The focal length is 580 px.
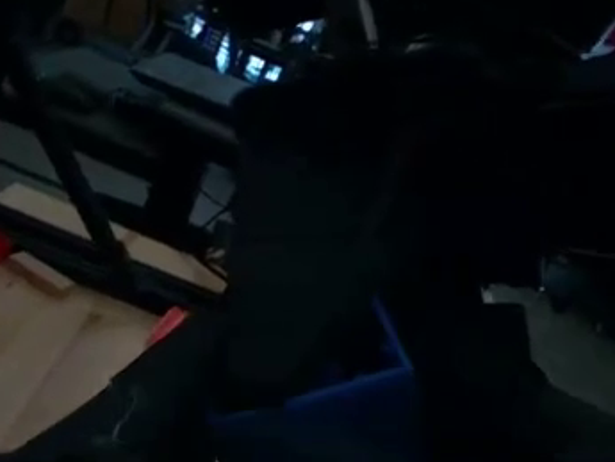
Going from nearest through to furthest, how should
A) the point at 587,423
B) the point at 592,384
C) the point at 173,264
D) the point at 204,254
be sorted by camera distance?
the point at 587,423
the point at 173,264
the point at 204,254
the point at 592,384

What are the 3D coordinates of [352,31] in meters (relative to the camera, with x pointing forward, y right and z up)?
(0.139, 0.010, 0.047)

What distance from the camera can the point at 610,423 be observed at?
0.069 metres

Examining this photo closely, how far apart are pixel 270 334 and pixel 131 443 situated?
0.040 metres

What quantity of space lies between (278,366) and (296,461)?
0.015 m

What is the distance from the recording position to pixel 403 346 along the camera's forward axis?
96 millimetres

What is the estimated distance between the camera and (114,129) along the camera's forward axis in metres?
1.004

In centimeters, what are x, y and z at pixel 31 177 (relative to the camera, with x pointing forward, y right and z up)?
(79.6, -39.4, 7.6)

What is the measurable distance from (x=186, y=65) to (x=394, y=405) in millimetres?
1169

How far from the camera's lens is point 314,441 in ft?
0.292

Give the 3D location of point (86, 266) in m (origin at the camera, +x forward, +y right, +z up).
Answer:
(0.671, -0.264, -0.042)

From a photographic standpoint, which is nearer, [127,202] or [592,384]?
[127,202]

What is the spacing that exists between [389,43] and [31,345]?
0.517 meters

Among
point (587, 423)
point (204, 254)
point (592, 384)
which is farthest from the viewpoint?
point (592, 384)

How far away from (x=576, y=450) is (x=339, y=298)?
4.5cm

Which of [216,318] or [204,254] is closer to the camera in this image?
[216,318]

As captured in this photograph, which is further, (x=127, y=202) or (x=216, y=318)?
(x=127, y=202)

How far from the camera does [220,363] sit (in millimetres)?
94

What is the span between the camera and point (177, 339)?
9.0 centimetres

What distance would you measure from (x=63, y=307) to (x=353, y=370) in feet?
1.934

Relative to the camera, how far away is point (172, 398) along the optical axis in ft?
0.232

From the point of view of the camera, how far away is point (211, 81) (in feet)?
3.728

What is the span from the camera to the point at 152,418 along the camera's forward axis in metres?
0.065
